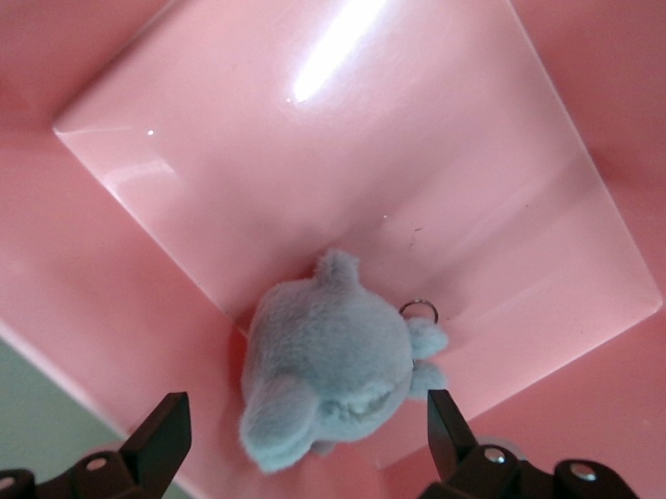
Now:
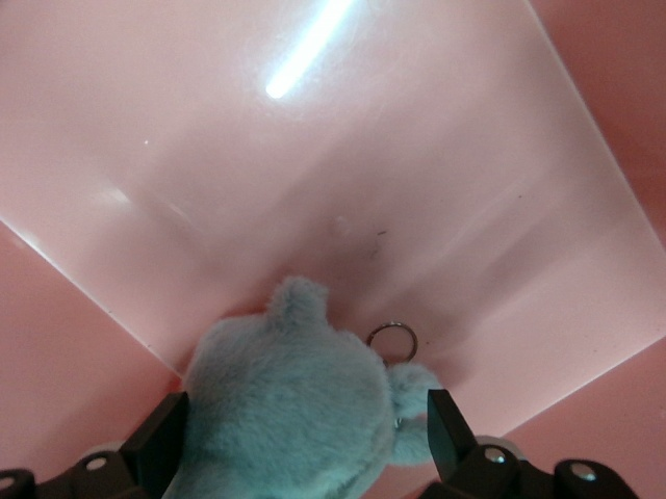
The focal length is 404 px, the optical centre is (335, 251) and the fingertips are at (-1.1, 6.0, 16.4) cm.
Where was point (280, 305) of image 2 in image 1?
[327, 268]
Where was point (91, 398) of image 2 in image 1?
[181, 338]
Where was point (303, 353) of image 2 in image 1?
[348, 301]
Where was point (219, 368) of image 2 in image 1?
[286, 312]
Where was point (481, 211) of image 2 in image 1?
[494, 214]
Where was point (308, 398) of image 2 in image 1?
[355, 331]
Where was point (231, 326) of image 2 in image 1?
[289, 286]
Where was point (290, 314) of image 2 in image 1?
[335, 274]
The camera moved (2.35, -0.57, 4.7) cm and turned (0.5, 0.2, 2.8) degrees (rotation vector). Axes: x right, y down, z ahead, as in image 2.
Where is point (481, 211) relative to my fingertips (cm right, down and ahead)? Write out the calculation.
In image 1: (494, 214)
Lens distortion: small, but there's too little parallax to triangulate reliably
Depth by eye ~ 17.6 cm
Right of the camera = (x - centre x) * depth / focal length = (481 - 335) * 17.6 / 404 = 6.4 cm
Down from the camera = (y - centre y) * depth / focal length = (211 - 251) * 17.6 / 404 = -1.7 cm
From the fingertips = (right, down, depth) - fingertips = (6.4, -1.7, 17.6) - (-1.1, 6.0, 16.4) = (7.5, -7.7, 1.2) cm
Would the fingertips close on that exact spot? no
